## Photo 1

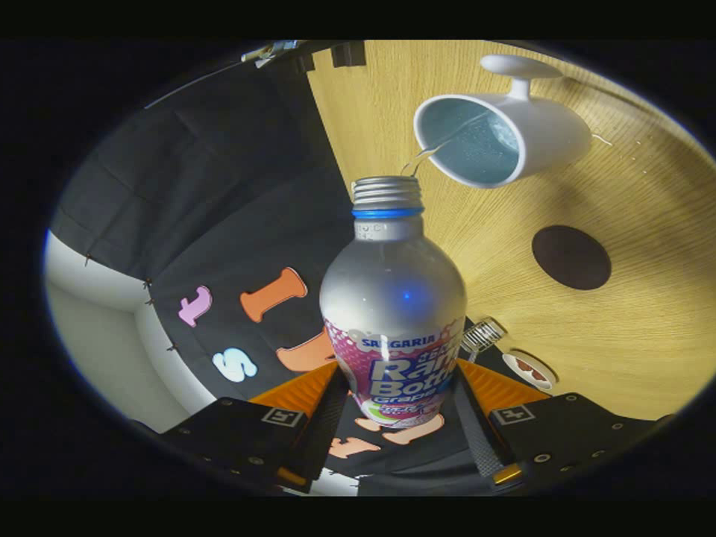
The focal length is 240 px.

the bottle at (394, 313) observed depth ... 83 millimeters
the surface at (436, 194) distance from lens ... 266 millimeters
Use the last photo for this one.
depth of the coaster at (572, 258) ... 138 millimeters
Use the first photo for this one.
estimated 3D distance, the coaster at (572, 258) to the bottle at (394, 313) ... 168 millimeters
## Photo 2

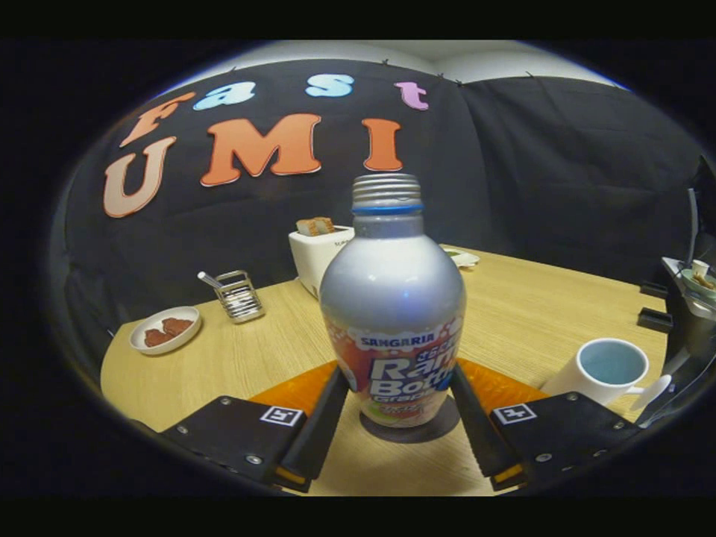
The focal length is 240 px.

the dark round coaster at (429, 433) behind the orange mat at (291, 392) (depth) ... 43 millimeters
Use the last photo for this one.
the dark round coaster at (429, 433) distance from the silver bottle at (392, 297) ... 153 millimeters
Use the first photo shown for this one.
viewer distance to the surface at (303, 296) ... 682 millimeters
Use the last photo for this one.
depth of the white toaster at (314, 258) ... 418 millimeters
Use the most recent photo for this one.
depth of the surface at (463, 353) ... 234 millimeters
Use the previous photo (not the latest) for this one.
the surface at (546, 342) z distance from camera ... 248 millimeters
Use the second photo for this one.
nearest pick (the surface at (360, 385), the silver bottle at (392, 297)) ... the silver bottle at (392, 297)
